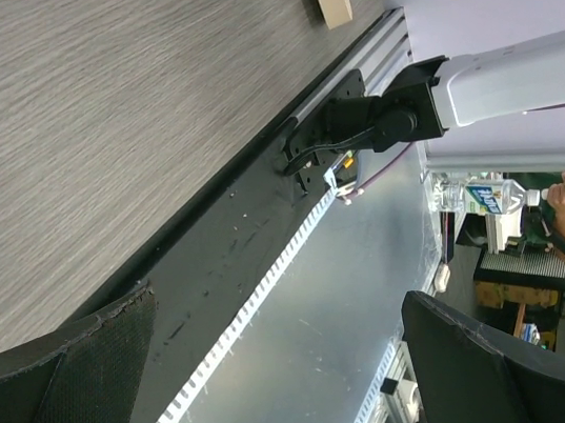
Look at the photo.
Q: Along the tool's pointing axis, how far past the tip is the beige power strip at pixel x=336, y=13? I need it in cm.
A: 42.4 centimeters.
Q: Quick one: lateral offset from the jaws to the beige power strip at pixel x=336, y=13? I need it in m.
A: Right: 0.059 meters.
